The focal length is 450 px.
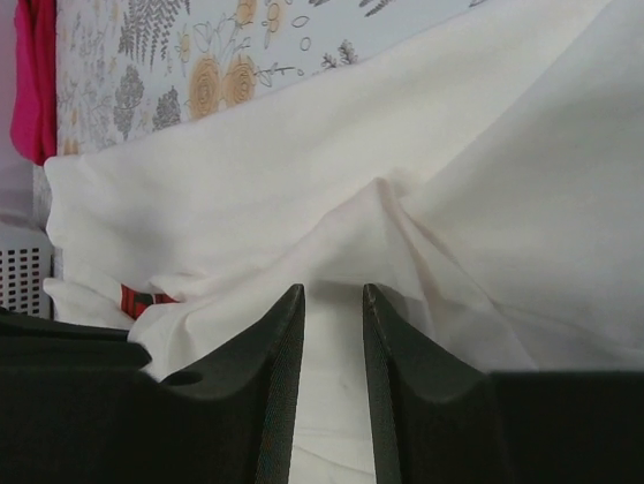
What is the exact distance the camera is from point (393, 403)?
0.070 m

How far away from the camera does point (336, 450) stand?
17.7cm

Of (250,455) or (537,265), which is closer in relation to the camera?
(250,455)

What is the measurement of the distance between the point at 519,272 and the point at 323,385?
0.086 meters

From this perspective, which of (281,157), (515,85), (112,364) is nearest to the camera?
(515,85)

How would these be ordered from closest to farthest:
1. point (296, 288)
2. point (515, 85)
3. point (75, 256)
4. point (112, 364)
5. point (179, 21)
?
point (515, 85) < point (296, 288) < point (112, 364) < point (179, 21) < point (75, 256)

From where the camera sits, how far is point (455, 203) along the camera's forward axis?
13.0cm

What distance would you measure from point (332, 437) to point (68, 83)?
52.3 cm

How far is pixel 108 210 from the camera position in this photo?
0.404 m

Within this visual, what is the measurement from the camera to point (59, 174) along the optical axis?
50.3cm

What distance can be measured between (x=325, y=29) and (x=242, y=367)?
147mm

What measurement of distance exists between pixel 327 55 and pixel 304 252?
82 mm

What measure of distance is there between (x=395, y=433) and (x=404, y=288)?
0.234 feet

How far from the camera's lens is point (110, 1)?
39.6 cm

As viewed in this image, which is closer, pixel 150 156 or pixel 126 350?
pixel 126 350

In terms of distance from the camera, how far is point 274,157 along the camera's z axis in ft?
0.651

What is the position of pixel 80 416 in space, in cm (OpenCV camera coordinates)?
(-1.7, 1.2, 3.3)

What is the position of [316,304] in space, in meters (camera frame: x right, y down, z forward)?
(-0.002, 0.022, 0.161)

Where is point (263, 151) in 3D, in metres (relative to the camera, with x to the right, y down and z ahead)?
(-0.026, -0.041, 0.205)

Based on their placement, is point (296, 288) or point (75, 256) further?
point (75, 256)

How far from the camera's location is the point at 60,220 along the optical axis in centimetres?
53.1

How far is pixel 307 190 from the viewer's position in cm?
18.4

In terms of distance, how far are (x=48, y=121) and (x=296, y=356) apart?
592 millimetres
